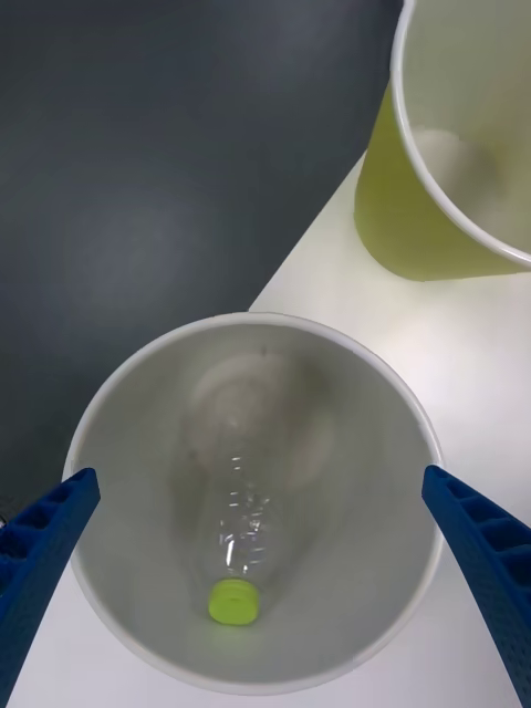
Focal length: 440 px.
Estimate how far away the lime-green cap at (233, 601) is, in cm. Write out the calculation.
Actual size ≈ 3.2 cm
Opposite edges: (208, 601), (258, 601)
Size in pixels = 258 − 208 = 50 px
Depth = focal length × actual size ÷ size in pixels = 440 × 3.2 ÷ 50 = 28.2 cm
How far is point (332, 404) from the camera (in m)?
0.435
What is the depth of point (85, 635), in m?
0.465
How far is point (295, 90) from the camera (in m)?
0.454
